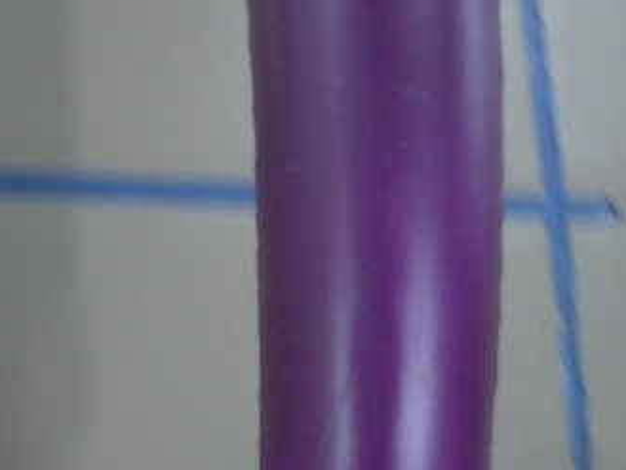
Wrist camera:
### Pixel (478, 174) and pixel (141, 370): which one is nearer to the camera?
pixel (478, 174)

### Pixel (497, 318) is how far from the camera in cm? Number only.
11.2

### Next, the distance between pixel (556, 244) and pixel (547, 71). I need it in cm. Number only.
7.6

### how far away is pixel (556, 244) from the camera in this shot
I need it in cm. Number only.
35.5

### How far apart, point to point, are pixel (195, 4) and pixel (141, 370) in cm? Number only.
14.6

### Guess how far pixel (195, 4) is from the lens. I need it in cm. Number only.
35.3

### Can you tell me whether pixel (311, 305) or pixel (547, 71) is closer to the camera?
pixel (311, 305)

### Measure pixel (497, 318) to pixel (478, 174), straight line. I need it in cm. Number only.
1.9

